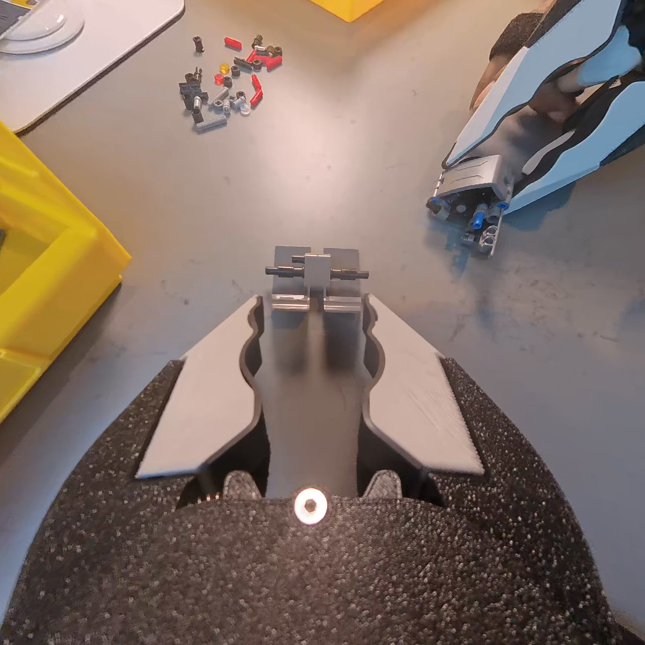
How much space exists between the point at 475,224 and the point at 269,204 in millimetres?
139

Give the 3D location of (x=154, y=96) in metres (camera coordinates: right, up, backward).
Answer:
(-0.137, 0.183, -0.231)

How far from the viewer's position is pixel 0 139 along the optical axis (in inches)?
3.80

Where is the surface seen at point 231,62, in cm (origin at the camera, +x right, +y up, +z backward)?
(-8.0, 22.8, -25.0)

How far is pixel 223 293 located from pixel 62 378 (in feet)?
0.32

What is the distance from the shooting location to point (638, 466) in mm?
158

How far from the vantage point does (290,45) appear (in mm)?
263

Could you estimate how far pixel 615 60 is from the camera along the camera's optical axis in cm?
17.3

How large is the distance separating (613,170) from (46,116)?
1.476 feet

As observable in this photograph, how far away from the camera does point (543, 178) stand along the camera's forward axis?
7.20 inches

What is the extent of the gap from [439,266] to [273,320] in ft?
0.39

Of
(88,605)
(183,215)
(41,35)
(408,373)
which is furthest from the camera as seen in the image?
(41,35)

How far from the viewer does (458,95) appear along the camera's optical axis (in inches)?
10.03

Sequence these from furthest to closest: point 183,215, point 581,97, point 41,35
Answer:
point 581,97, point 41,35, point 183,215

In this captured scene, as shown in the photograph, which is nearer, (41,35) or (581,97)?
(41,35)

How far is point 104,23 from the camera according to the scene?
250 mm

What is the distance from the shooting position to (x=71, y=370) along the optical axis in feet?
0.51

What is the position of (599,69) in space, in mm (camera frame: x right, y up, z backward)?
(170, 156, -179)

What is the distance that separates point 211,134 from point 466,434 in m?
0.26

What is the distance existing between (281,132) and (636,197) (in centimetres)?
28.4

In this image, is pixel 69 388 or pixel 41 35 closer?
pixel 69 388

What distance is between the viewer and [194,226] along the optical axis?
193 mm

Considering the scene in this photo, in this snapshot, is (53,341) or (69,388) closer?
(53,341)
